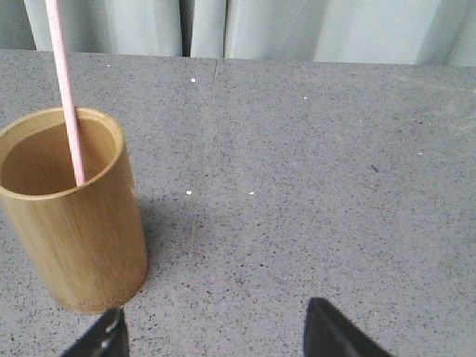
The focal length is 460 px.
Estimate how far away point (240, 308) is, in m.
0.34
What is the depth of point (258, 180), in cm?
43.2
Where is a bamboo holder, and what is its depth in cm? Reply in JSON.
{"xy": [72, 218], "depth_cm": 25.5}
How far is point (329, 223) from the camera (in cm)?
39.6
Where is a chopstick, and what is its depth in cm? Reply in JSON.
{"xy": [65, 88], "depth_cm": 28.2}
